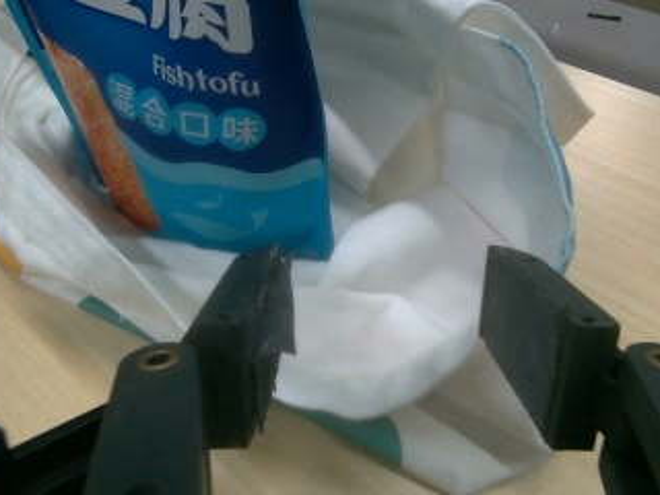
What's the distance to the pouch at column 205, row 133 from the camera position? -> Approximately 17.0 cm.
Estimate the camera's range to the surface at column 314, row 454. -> Approximately 18.0 cm.
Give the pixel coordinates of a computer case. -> I can't see the computer case here.
